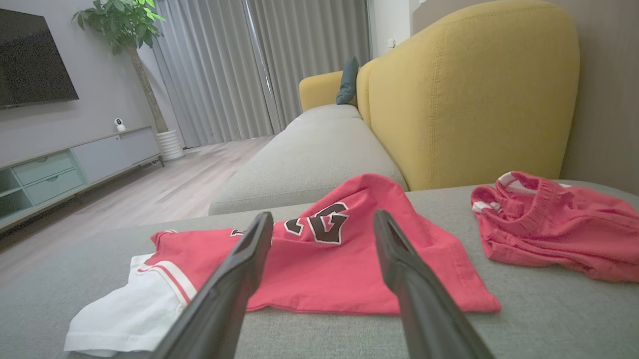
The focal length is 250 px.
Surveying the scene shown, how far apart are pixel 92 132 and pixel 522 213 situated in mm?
3374

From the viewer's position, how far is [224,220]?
1.545 feet

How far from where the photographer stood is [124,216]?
1.693 metres

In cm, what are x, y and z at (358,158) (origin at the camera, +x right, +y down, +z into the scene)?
(11.6, -6.3, 75.8)

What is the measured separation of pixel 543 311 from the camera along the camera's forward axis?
18.9 centimetres

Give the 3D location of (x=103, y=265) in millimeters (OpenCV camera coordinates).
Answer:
(-340, 135, 374)

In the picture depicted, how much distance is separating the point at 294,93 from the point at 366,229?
3.729m

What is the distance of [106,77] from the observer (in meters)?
2.749

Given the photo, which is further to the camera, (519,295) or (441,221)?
(441,221)

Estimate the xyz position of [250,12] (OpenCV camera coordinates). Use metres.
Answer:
(-0.913, -2.197, 3.420)

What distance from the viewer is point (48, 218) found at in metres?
1.956

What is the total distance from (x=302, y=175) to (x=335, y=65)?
10.909 feet

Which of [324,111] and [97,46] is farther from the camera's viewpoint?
[97,46]

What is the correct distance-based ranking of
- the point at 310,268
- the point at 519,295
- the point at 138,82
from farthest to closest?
1. the point at 138,82
2. the point at 310,268
3. the point at 519,295

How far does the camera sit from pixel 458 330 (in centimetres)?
5.6

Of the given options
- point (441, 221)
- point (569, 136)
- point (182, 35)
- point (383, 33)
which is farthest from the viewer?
point (182, 35)

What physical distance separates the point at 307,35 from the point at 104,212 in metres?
3.102

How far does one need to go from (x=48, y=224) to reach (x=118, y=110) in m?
1.526

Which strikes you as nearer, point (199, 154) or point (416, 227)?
point (416, 227)

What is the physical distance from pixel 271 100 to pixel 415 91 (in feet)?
11.535

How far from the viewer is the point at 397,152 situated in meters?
0.768

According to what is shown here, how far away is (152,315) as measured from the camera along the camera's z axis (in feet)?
0.764

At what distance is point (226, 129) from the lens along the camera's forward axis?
13.182ft
